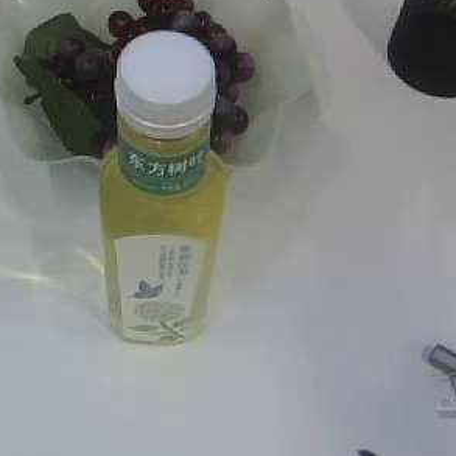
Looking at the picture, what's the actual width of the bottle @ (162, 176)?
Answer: about 2.3 inches
